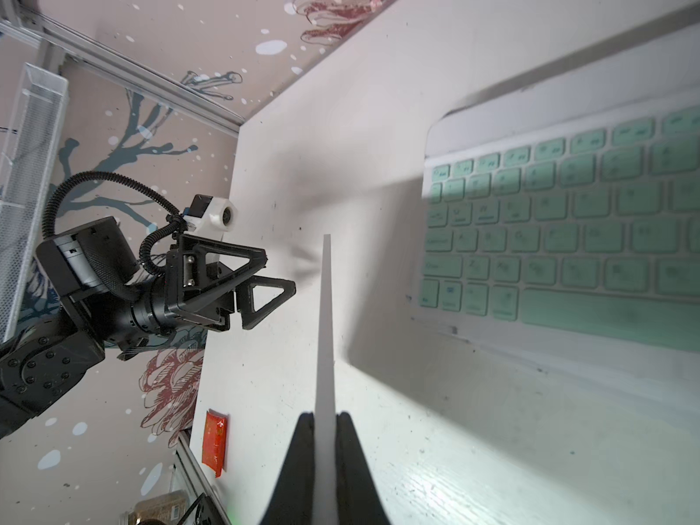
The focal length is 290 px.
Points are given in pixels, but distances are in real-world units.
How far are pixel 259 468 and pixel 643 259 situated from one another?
475 mm

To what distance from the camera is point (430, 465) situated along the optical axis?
240 mm

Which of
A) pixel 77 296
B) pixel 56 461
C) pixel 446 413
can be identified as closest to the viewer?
pixel 446 413

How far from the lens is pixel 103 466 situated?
23.03 inches

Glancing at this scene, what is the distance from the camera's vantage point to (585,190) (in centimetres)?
17.1

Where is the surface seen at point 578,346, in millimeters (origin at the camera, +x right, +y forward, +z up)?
(115, 161, -40)

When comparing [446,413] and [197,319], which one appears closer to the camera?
[446,413]

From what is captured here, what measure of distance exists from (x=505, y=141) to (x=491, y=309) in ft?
0.338

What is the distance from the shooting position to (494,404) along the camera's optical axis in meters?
0.218

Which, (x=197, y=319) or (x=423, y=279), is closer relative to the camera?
(x=423, y=279)

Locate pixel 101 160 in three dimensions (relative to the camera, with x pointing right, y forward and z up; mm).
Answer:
(-519, 566, 198)

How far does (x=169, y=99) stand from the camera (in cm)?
63.4

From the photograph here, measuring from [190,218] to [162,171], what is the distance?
0.433 m

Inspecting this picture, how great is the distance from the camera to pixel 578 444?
0.184 metres

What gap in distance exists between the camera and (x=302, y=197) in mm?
445

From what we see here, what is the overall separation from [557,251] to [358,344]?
0.649 ft

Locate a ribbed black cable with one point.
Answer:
(97, 174)

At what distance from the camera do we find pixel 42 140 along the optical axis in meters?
0.472
